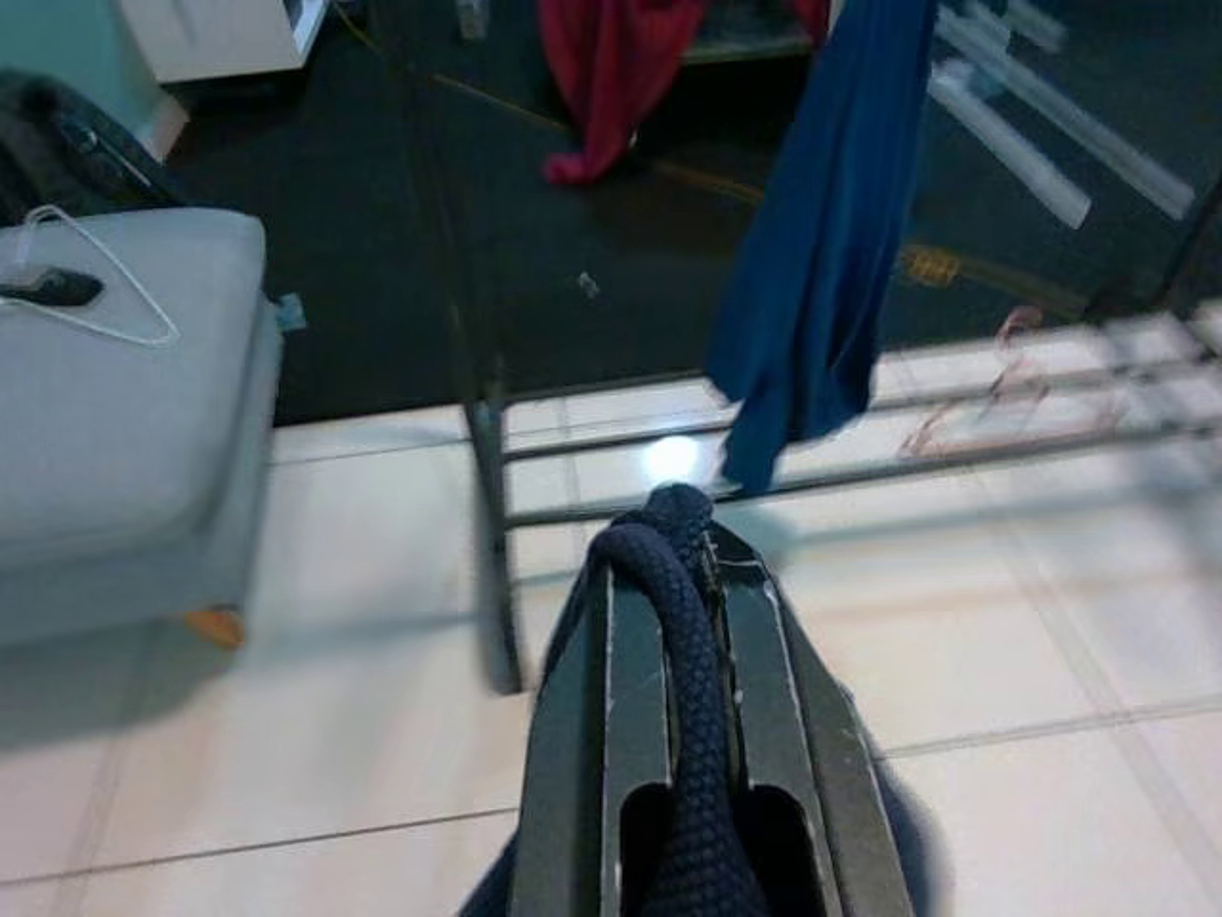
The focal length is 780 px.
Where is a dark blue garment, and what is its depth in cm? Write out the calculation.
Position in the image: (795, 335)
Edge pixels: (750, 227), (894, 257)
Apparent span = sqrt((894 - 750)**2 + (257 - 227)**2) = 147 px
Real span ~ 12.7 cm
Distance from the camera = focal length * real span / apparent span = 780 * 12.7 / 147 = 67.4 cm
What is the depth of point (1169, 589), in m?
0.974
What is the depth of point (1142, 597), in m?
0.967
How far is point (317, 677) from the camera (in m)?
0.911
